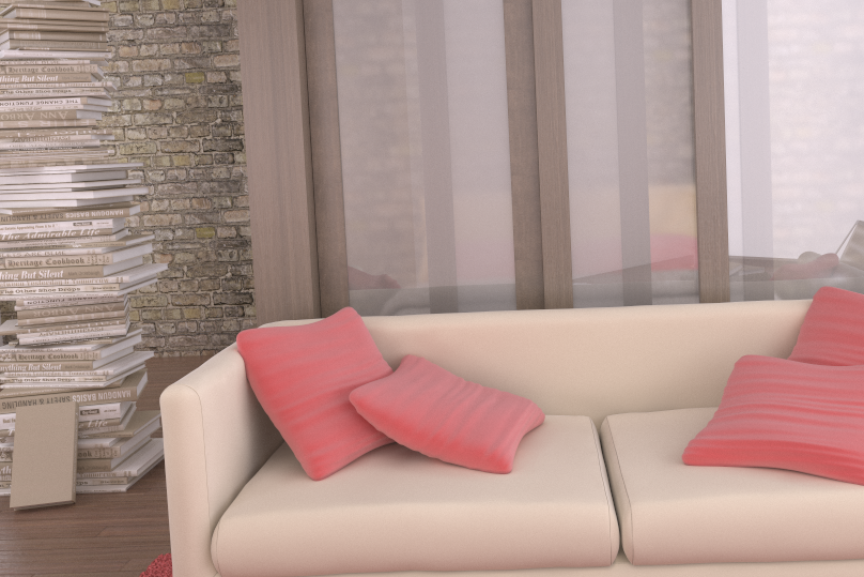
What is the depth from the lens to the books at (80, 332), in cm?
399.6
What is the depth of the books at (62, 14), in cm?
394.6
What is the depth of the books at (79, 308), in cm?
398.8
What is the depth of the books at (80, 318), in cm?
401.1
